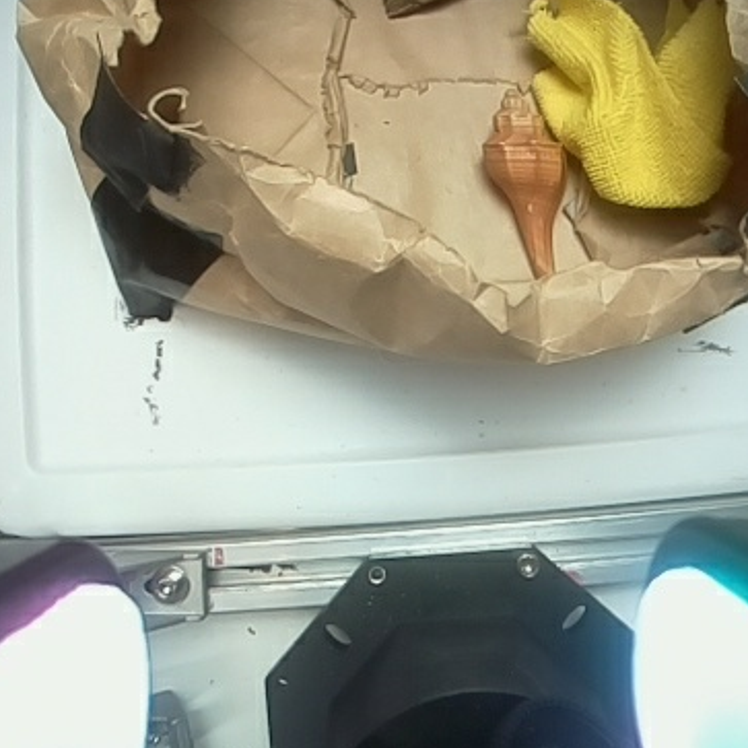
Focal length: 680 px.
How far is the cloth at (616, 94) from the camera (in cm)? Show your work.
Real span ~ 7.6 cm
Opposite edges: (532, 90), (727, 101)
Apparent span = sqrt((727 - 532)**2 + (101 - 90)**2) = 195 px
Distance = focal length * real span / apparent span = 680 * 7.6 / 195 = 26.5 cm
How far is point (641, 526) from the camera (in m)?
0.276
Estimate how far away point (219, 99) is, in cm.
28.3
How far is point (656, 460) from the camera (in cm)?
27.6
